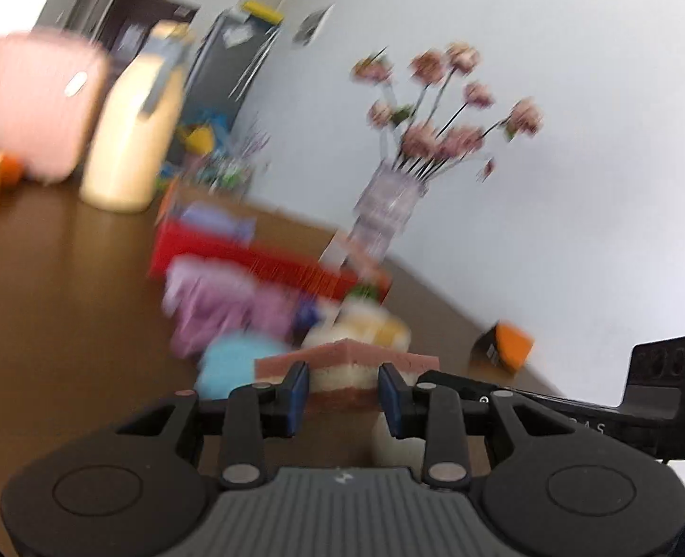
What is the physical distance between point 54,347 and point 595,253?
88.4 cm

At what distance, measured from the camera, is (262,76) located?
2.598m

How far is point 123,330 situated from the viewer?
0.272 meters

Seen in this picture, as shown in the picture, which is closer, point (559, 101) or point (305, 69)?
point (559, 101)

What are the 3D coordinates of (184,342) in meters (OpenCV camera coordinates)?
(-0.140, 0.057, 0.288)

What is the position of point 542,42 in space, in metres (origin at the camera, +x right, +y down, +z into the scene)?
(0.585, -0.698, 0.739)

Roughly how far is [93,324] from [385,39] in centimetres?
162.6

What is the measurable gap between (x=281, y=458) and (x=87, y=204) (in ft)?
1.604

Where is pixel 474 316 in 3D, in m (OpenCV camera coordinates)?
(0.333, 0.096, 0.847)

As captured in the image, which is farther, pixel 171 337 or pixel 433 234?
pixel 433 234

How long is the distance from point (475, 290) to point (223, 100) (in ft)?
9.367

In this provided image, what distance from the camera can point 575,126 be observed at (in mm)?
669

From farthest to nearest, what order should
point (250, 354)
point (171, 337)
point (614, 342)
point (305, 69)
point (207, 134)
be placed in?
point (207, 134) > point (305, 69) > point (614, 342) > point (171, 337) > point (250, 354)

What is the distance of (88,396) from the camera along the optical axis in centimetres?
19.3

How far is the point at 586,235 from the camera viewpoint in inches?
25.26

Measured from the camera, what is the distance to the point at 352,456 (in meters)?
0.269

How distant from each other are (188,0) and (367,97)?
154.06 inches

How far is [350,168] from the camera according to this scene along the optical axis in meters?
1.395

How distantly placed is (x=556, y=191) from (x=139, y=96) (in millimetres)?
868

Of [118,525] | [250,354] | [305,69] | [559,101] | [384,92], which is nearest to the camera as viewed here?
[118,525]

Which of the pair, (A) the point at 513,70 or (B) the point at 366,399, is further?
(A) the point at 513,70

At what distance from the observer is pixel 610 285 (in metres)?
0.584

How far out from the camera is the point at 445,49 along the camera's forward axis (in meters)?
1.048
